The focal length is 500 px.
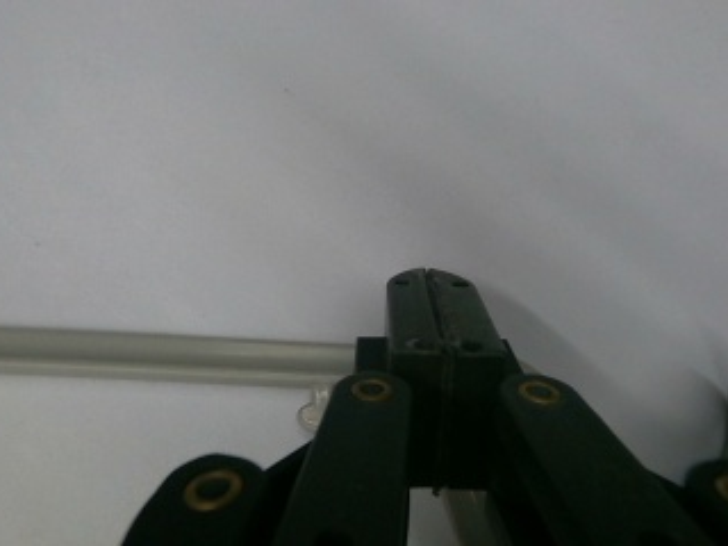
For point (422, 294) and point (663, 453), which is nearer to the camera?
point (422, 294)

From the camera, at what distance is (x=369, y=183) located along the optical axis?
0.129 m

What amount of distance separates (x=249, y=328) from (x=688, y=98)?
134 millimetres

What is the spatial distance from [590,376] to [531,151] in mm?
60

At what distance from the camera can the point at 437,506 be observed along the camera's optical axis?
0.090m

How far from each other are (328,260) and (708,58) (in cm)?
12.3

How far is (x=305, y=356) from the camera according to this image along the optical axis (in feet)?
0.387

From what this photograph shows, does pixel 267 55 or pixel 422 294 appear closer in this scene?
pixel 422 294

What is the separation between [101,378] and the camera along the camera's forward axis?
11.7 centimetres

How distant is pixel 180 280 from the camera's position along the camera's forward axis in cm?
12.3

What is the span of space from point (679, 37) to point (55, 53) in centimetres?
17.8

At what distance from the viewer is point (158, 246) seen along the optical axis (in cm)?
12.5

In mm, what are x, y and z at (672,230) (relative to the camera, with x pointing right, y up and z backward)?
(80, 11, -125)

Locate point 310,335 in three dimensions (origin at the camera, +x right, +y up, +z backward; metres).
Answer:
(-0.013, -0.015, -0.119)

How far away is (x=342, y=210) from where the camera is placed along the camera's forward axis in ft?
0.417

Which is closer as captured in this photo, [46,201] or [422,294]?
[422,294]

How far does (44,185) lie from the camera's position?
0.425ft

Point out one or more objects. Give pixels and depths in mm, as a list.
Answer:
- bar (121, 349): 119 mm
